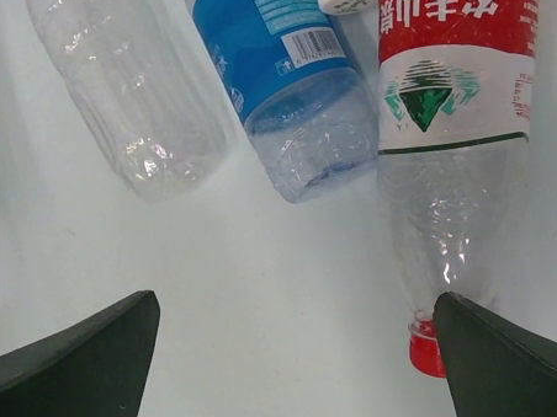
Q: The red-labelled bottle at (454, 55) is it farther from camera than the point at (546, 185)?
A: No
Q: Between the point at (121, 397) and the point at (335, 212), which is further from where the shot was taken? Tell me briefly.
A: The point at (335, 212) is more distant.
Q: How far is the point at (78, 219) from me, looking through this camera? Tell me briefly.
A: It's about 41.6cm away.
Q: Of the point at (297, 411) and the point at (268, 90), which is a longer way from the camera? Tell me briefly.
A: Farther: the point at (297, 411)
Q: Tell me how far it is between the point at (268, 90) and the red-labelled bottle at (454, 55). Tell me briefly.
A: Around 8.3cm, point to point.
